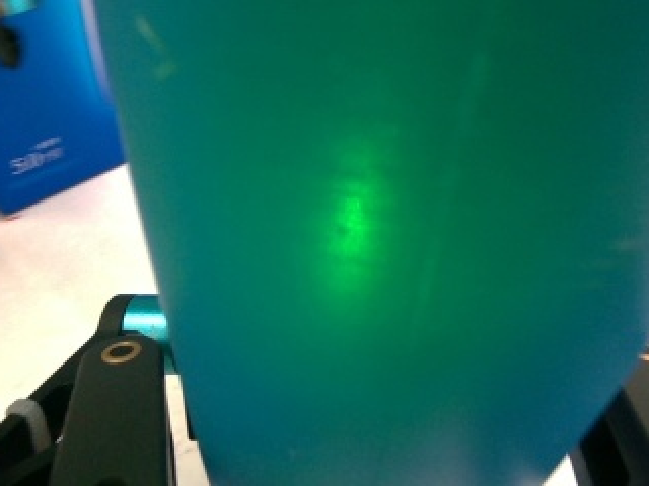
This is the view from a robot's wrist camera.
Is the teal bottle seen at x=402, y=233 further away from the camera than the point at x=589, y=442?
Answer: no
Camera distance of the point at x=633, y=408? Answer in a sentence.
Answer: In camera coordinates, the point at x=633, y=408 has a depth of 0.067 m.
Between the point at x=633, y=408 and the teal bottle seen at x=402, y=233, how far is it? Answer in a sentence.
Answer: The vector from the teal bottle seen at x=402, y=233 to the point at x=633, y=408 has a length of 0.050 m.
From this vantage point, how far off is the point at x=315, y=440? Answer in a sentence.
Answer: The distance from the camera to the point at x=315, y=440 is 0.064 m.
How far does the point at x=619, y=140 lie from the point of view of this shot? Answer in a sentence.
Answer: Along the camera's viewing axis, the point at x=619, y=140 is 0.041 m out.
